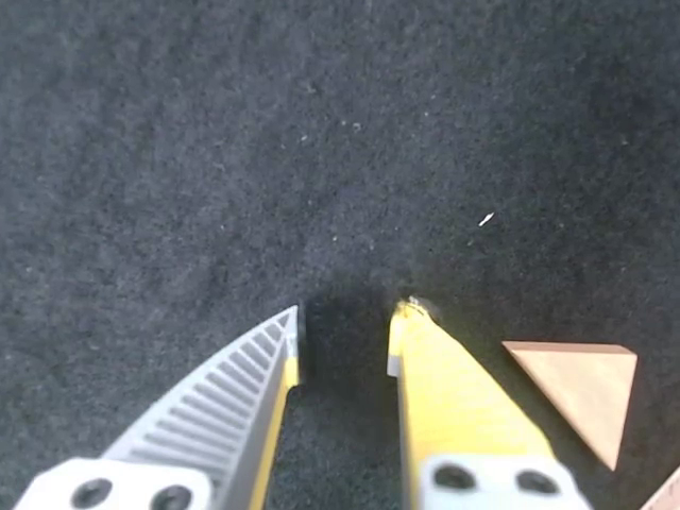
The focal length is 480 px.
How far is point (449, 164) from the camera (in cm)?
11.9
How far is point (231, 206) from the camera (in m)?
0.12
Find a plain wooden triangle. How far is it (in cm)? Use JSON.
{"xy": [579, 388], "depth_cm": 12.7}
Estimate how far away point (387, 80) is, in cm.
11.5
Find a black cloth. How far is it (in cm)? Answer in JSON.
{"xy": [320, 128], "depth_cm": 11.6}
